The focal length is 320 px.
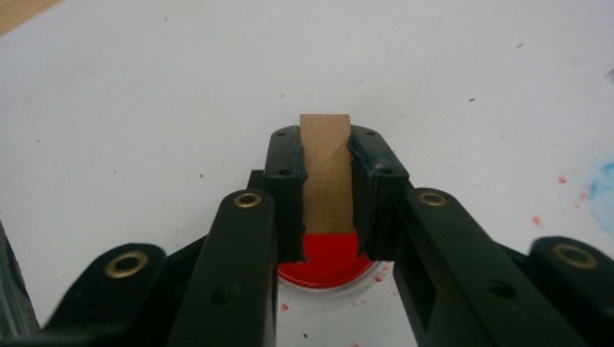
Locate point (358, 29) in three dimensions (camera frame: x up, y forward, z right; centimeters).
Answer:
(10.5, 22.7, 3.7)

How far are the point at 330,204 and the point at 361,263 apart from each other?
7.3 cm

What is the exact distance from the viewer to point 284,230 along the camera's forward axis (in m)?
0.09

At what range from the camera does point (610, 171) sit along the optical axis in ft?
0.58

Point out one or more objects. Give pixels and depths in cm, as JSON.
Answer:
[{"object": "small wooden block", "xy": [326, 174], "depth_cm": 10.2}]

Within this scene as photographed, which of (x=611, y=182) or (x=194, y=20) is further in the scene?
(x=194, y=20)

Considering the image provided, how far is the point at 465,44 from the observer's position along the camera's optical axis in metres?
0.21

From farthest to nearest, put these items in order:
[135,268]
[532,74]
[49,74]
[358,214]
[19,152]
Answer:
[49,74] > [19,152] > [532,74] > [358,214] > [135,268]

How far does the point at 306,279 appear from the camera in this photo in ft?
0.53

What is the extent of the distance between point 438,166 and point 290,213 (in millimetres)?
133

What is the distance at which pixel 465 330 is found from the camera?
5.1 cm

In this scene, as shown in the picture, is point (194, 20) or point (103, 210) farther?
point (194, 20)

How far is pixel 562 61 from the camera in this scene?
7.90 inches

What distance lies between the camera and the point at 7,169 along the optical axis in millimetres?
221

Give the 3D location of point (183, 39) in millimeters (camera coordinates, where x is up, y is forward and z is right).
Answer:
(104, 243, -96)

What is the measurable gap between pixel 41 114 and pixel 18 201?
0.07 m

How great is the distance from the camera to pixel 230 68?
0.23m

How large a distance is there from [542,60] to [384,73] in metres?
0.10
